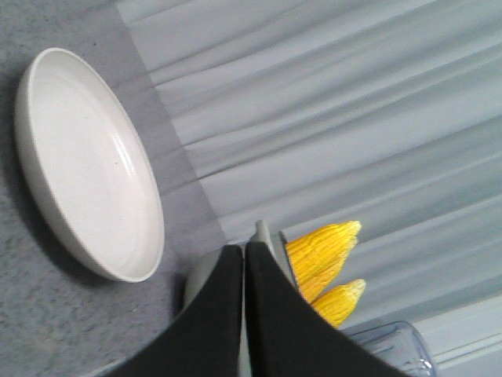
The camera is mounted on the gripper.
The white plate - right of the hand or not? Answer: No.
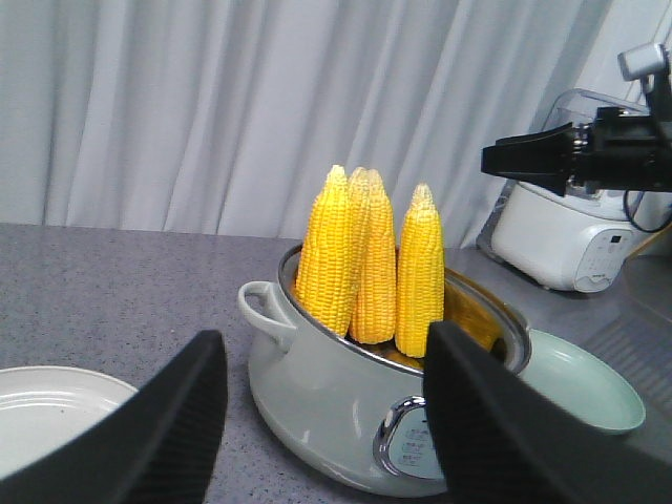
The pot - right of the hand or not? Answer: Yes.
